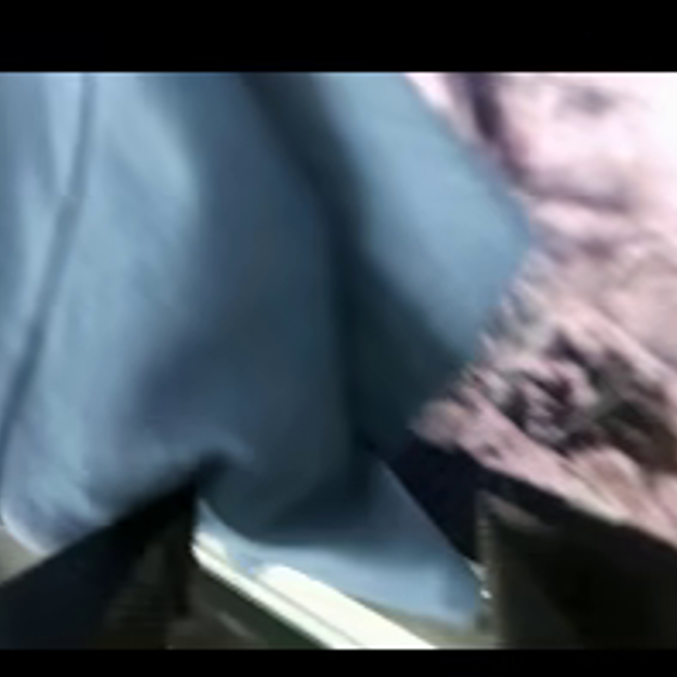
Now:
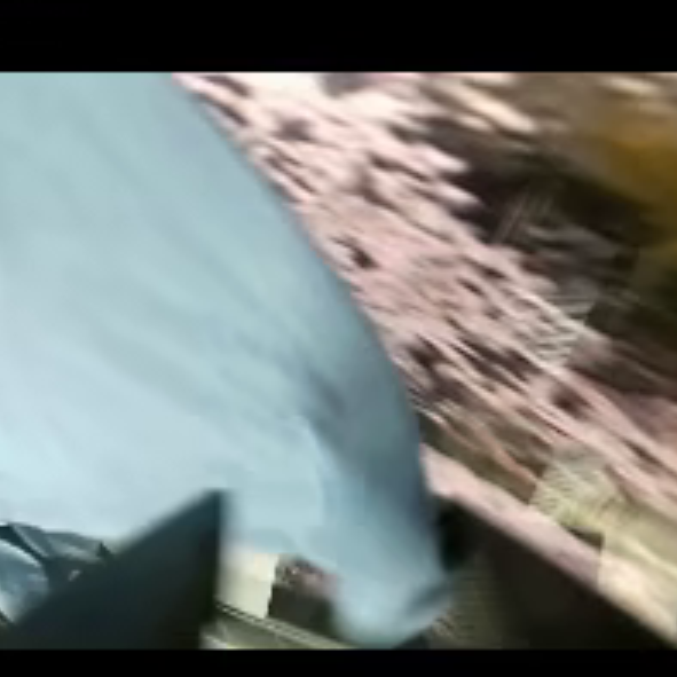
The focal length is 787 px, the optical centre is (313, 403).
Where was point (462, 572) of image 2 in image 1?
on the gripper
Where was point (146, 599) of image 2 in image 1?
on the gripper
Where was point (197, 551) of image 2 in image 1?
on the gripper
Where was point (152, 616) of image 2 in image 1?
on the gripper
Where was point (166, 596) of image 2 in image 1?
on the gripper
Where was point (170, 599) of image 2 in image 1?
on the gripper
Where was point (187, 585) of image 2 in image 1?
on the gripper
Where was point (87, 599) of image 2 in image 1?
on the gripper
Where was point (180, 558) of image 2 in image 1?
on the gripper
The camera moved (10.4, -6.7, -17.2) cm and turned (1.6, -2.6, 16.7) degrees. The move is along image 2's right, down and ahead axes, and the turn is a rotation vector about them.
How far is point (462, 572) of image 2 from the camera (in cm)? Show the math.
In image 1: it moves with the camera, so can't triangulate
Estimated depth ≈ 14.7 cm
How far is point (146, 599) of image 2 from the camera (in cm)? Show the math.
In image 1: it moves with the camera, so can't triangulate
Estimated depth ≈ 11.2 cm
